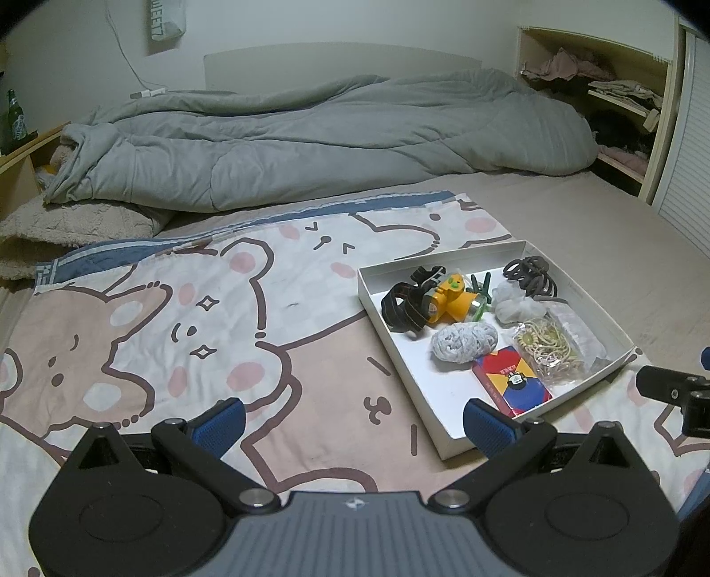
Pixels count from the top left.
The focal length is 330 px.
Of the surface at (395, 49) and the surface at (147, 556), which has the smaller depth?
The surface at (147, 556)

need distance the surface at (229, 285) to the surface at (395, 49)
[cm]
117.5 cm

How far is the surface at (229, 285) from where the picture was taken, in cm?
49.1 cm

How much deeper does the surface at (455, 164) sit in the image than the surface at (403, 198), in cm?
14.1 cm

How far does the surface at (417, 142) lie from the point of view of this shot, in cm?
77.5 cm

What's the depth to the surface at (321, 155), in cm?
71.7 cm

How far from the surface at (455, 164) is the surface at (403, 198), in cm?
28.6 cm

